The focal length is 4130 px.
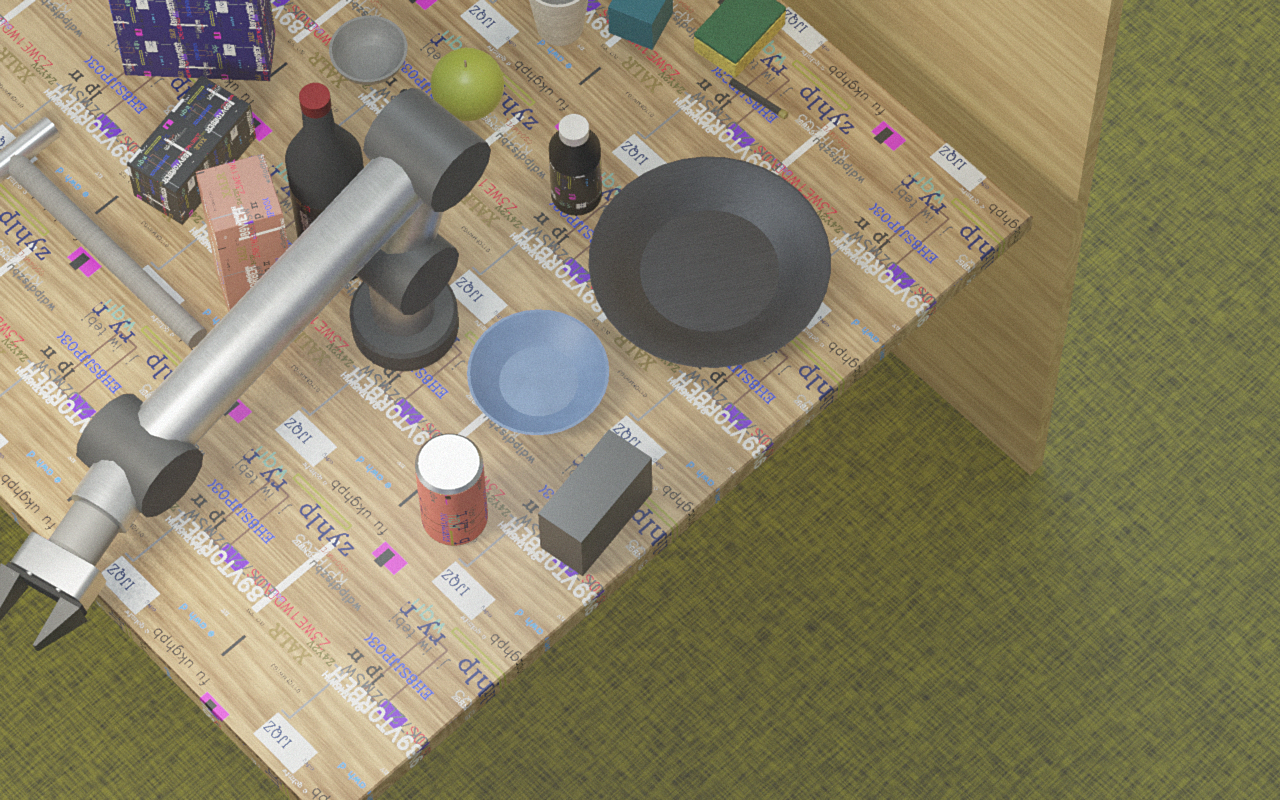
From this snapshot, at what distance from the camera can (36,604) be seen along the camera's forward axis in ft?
15.633

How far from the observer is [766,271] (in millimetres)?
4197

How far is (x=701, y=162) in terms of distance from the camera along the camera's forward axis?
4235 mm

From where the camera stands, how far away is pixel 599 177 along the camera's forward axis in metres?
4.197

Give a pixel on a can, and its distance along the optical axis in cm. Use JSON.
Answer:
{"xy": [451, 489], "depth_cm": 395.4}

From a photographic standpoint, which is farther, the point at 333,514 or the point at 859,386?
the point at 859,386

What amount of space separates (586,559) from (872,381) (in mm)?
945

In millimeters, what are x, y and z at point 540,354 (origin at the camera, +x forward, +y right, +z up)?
(4154, -100, 46)

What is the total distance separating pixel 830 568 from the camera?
4.778 meters

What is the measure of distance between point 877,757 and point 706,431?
2.283ft

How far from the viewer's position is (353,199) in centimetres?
392.4

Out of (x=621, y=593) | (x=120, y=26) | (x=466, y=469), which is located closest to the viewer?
(x=466, y=469)

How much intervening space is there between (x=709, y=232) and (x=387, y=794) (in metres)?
0.833

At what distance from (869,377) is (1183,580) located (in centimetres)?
44.4

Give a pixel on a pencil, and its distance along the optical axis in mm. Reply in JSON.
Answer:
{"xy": [756, 97], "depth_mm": 4288}

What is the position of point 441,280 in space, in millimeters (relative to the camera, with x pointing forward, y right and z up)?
(4053, -195, 117)

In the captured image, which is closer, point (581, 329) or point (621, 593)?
point (581, 329)

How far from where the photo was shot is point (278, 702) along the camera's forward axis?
3985mm

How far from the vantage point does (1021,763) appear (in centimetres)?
466.4
